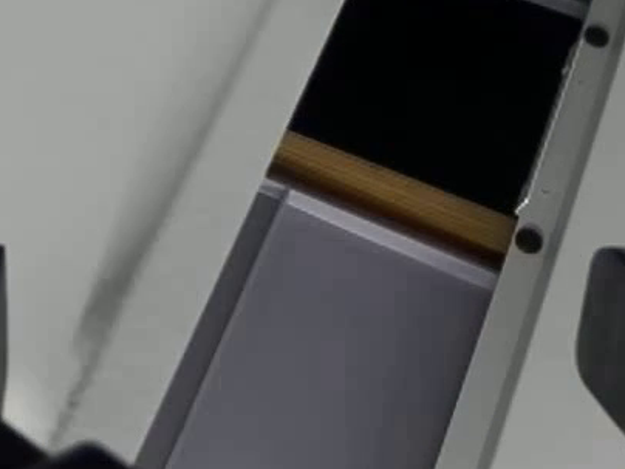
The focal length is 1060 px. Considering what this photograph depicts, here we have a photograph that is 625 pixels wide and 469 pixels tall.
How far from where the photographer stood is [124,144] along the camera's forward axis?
61.5 centimetres

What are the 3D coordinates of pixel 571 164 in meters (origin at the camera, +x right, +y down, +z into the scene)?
(0.147, -0.043, 0.669)

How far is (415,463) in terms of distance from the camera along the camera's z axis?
2.007ft

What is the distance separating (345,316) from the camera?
2.092 feet

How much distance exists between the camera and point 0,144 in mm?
602

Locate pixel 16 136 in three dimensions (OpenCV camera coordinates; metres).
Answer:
(-0.174, -0.057, 0.605)

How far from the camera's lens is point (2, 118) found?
2.017 ft

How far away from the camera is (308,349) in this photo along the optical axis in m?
0.627

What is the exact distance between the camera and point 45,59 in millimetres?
627

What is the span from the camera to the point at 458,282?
2.153ft

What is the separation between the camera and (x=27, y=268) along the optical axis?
579 millimetres

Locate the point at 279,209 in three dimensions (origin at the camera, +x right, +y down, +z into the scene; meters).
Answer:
(-0.022, -0.015, 0.656)
